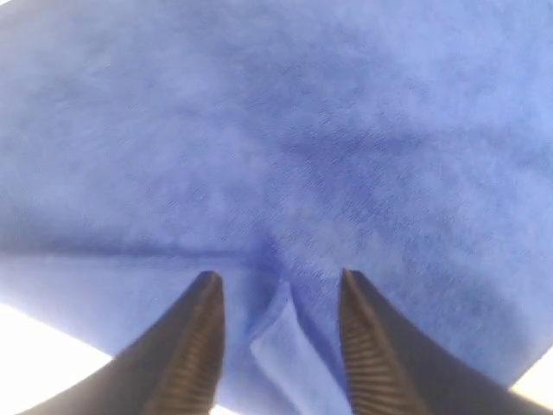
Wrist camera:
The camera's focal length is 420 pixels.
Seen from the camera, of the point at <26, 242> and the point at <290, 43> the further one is the point at <290, 43>.
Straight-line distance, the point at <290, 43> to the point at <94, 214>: 4.9 inches.
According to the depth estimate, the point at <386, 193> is 8.3 inches from the camera.
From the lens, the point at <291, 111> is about 8.3 inches away.
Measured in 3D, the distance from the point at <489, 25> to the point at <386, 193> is 4.2 inches.
